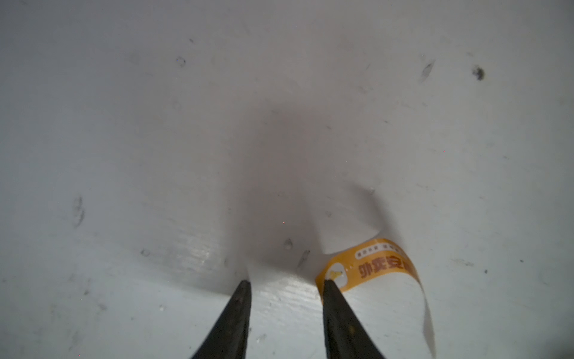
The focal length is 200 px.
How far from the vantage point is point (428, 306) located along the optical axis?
0.351 ft

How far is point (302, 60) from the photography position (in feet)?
0.261

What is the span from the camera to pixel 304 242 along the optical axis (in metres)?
0.094

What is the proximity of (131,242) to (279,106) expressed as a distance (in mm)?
84

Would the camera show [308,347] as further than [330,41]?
Yes

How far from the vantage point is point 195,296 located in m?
0.095

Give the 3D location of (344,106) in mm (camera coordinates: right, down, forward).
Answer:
(25, -27, 84)

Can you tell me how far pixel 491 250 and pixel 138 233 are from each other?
0.559 ft

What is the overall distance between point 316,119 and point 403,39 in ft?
0.149

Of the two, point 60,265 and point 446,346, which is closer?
point 60,265

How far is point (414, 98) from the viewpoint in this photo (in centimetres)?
8.5

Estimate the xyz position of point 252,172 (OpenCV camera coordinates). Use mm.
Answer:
(-14, -1, 86)

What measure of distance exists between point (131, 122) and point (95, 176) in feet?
0.085

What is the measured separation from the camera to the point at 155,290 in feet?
0.305

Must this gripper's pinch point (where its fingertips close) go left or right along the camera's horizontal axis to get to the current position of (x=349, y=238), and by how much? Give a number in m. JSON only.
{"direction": "right", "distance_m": 0.030}

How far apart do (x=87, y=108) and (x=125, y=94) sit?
0.015 m

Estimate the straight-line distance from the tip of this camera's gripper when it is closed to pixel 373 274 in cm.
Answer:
4.2

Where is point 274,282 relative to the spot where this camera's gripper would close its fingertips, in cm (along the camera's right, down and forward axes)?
(-0.6, -0.2, 0.2)

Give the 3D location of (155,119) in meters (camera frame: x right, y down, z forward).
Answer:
(-0.051, -0.021, 0.079)

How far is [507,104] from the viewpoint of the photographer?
0.089 metres

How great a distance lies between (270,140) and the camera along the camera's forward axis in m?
0.084

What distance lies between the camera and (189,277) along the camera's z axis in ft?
0.306

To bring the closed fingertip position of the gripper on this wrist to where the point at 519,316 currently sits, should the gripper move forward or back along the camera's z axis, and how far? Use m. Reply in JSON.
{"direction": "forward", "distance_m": 0.018}

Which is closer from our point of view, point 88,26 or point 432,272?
point 88,26
